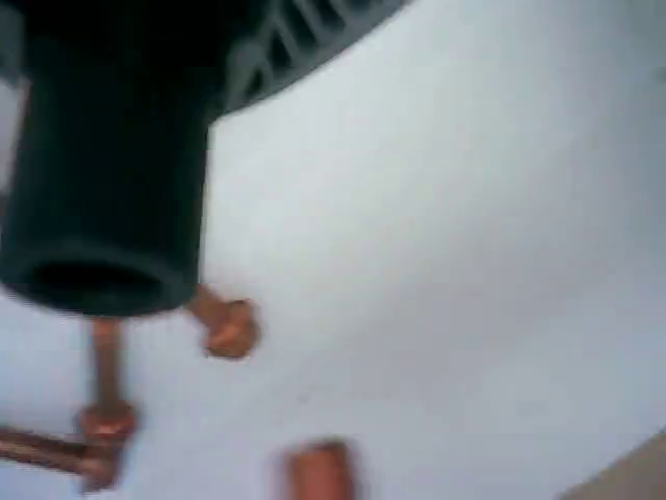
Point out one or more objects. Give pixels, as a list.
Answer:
- black sleeve [109,177]

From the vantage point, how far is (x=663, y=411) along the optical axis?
0.745ft
